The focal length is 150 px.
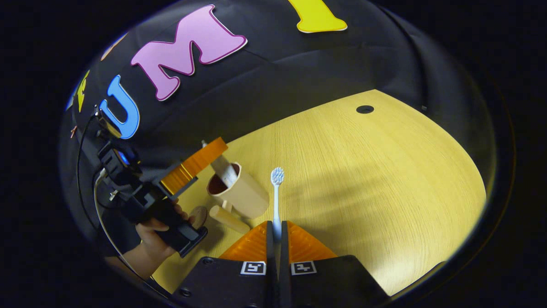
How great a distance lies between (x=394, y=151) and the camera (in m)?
0.205

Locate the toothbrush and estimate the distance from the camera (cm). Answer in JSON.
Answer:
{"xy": [277, 196], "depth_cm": 15.9}

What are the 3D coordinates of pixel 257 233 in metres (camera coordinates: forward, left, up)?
(0.111, 0.014, -0.079)

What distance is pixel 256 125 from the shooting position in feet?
1.749

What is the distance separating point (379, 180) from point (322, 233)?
129mm

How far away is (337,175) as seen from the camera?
9.36 inches

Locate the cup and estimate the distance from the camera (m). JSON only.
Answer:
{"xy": [242, 196], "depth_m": 0.214}

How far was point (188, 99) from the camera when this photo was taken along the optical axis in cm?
39.8

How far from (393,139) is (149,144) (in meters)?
0.888

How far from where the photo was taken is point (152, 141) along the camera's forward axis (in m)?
0.502

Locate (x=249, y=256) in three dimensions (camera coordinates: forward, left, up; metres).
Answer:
(0.074, 0.016, -0.077)

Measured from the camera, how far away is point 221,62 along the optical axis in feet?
1.060

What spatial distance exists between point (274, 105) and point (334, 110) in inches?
7.79

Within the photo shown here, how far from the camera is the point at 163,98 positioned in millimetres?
363

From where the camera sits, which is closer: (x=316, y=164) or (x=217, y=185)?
(x=217, y=185)

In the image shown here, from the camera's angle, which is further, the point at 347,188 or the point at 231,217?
the point at 347,188

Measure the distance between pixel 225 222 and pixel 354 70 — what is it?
0.564m

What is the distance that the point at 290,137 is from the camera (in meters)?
0.401

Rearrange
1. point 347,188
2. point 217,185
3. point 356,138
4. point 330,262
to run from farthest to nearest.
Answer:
point 356,138
point 217,185
point 347,188
point 330,262
